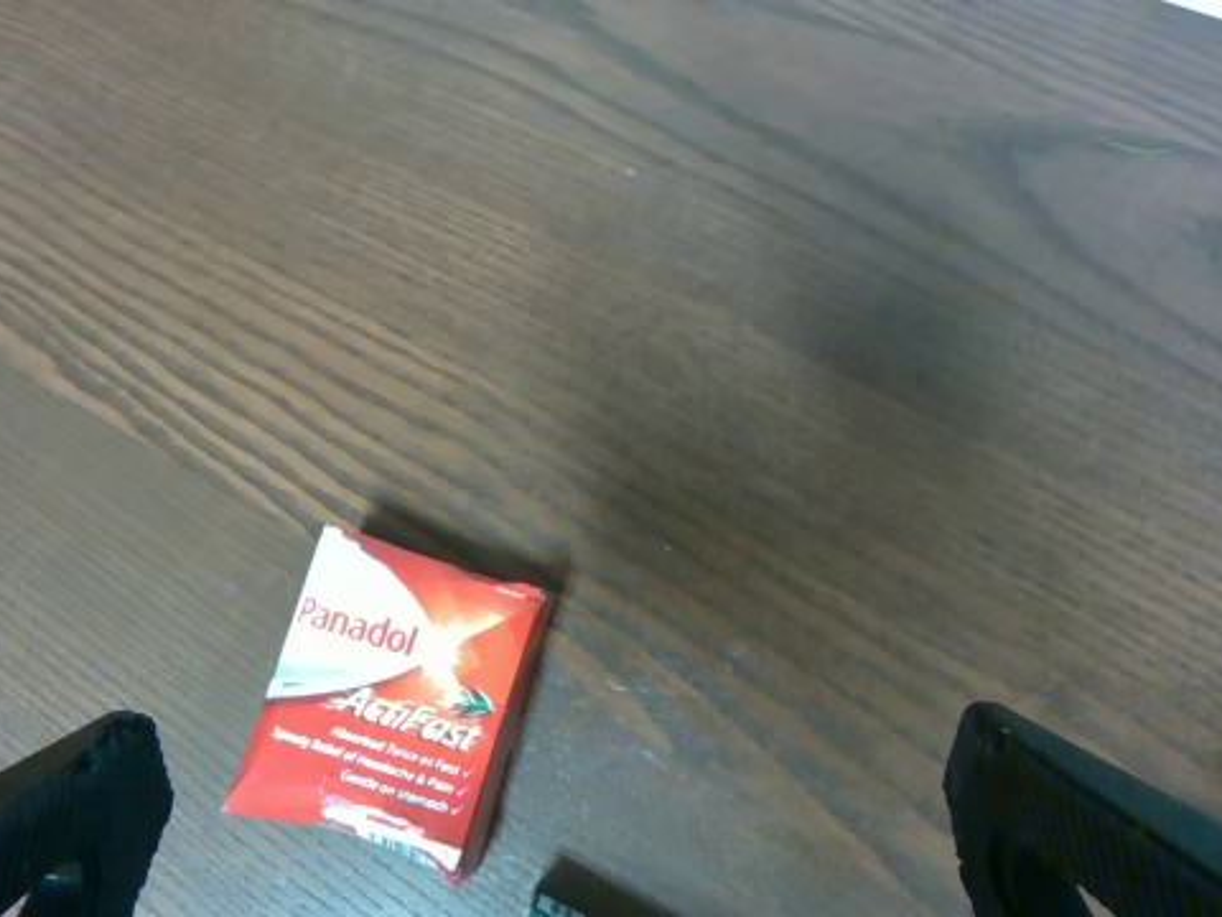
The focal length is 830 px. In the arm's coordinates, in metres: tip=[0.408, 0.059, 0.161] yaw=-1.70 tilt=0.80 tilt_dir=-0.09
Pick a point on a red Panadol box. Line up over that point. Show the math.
Red Panadol box: pixel (385, 729)
Going straight down, the gripper lands at: (558, 755)
Error right in the image ≈ -0.047 m
Error up in the image ≈ 0.006 m
Image right, in the arm's axes = (cos(yaw), sin(yaw)) = (cos(-1.70), sin(-1.70)) = (-0.129, -0.992)
Image up, in the arm's axes = (-sin(yaw), cos(yaw)) = (0.992, -0.129)
Move = error right · image right + error up · image up = -0.047 · (-0.129, -0.992) + 0.006 · (0.992, -0.129) = (0.012, 0.046) m
Target = tip + move = (0.408, 0.059) + (0.012, 0.046) = (0.420, 0.105) m
Length of the move = √(0.012² + 0.046²) = 0.048 m
Lined up before moving (within 0.02 m)? 0.048 ≥ 0.02, so no
